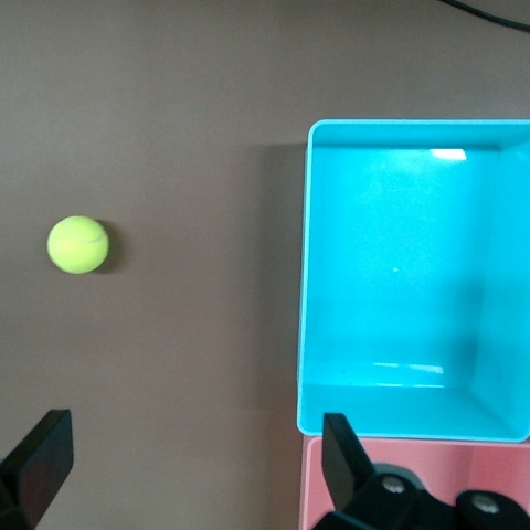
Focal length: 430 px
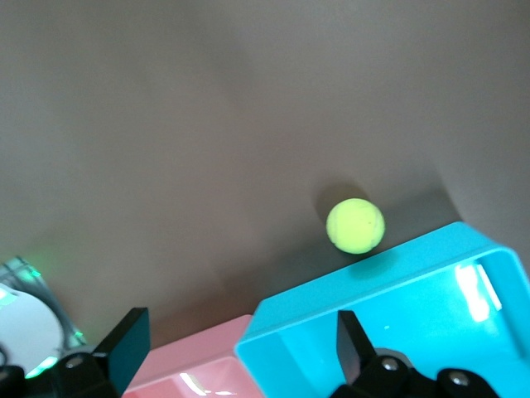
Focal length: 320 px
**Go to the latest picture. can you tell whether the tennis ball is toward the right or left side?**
Right

